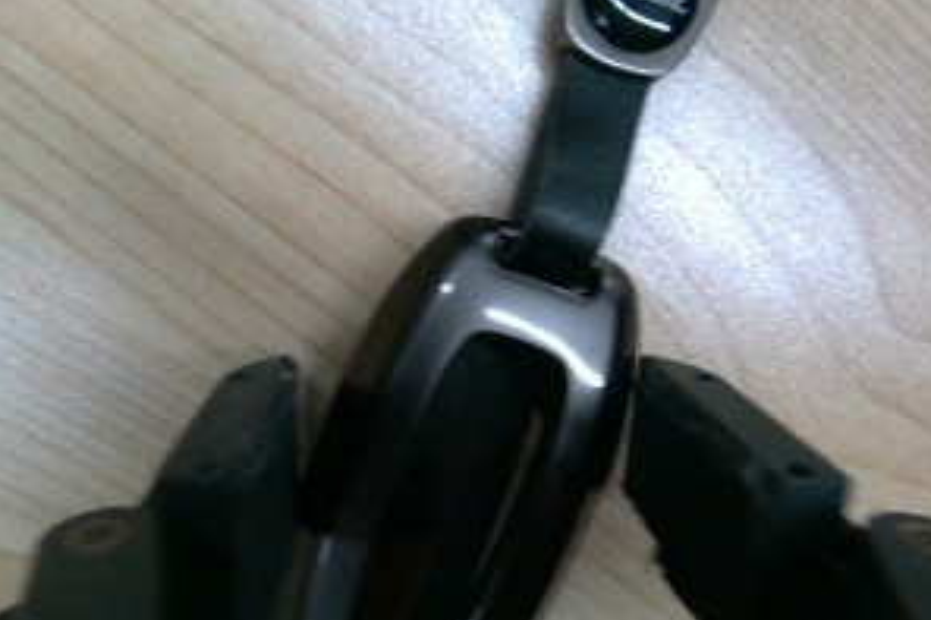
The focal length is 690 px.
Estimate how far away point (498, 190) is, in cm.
10.3
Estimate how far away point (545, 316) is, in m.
0.090
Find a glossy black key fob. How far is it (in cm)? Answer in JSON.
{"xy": [463, 454], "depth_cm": 9.5}
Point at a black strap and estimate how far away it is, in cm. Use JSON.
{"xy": [599, 99], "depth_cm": 9.2}
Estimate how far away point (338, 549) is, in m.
0.088
